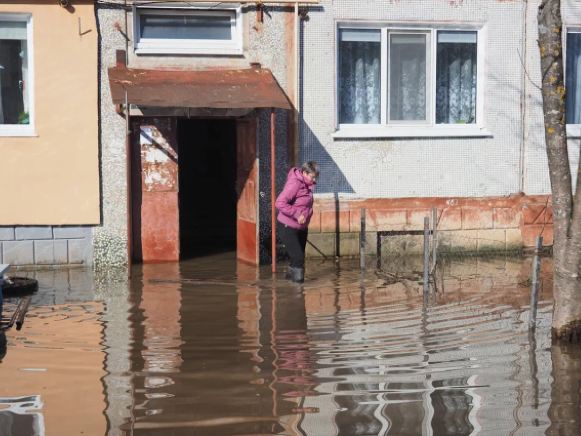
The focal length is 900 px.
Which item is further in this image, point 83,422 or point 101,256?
point 101,256

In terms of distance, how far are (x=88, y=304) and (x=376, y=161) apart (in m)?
5.21

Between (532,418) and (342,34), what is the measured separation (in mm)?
8462

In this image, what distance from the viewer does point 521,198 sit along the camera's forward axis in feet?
45.0

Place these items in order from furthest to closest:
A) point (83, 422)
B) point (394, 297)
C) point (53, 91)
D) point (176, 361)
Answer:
point (53, 91), point (394, 297), point (176, 361), point (83, 422)

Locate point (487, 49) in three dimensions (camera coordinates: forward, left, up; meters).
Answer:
(13.48, -2.95, 2.53)

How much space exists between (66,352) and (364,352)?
250cm

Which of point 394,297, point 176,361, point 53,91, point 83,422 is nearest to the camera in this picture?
point 83,422

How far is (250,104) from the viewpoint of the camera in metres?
11.6

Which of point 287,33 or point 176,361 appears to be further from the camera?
point 287,33

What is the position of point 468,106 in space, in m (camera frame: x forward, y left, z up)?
(13.73, -2.73, 1.70)

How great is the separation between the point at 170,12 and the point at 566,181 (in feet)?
23.0

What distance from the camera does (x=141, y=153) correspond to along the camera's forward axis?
1268 cm

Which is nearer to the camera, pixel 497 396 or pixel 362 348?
pixel 497 396

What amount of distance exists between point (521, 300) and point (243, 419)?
5082 millimetres

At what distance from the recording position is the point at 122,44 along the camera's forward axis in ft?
40.9

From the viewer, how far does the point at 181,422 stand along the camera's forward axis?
572cm

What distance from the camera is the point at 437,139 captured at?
44.1ft

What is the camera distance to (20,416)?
5.84m

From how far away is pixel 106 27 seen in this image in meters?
12.4

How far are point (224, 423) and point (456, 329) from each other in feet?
11.0

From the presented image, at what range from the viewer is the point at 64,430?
559cm

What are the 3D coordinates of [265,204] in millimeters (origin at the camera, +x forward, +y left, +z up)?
(13007, 364, 198)
